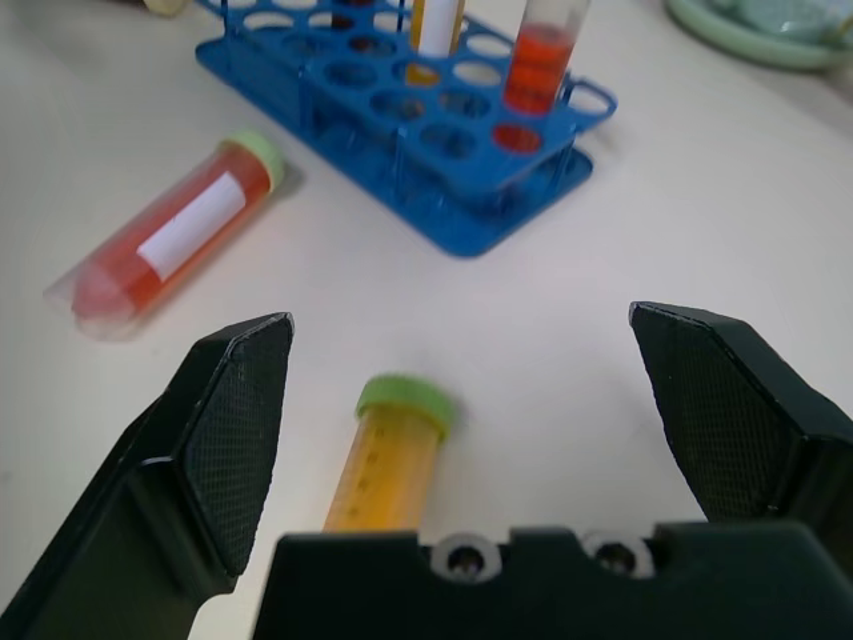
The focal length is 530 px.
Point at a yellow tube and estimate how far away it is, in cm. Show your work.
Pixel: (395, 452)
Edges: (350, 448), (433, 471)
Span in the image = √((433 − 350)² + (471 − 448)²) = 86 px
Actual span ≈ 2.9 cm
Depth = focal length × actual span / span in the image = 530 × 2.9 / 86 = 17.9 cm
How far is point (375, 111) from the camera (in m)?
0.260
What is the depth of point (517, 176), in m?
0.244
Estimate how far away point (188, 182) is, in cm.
23.6
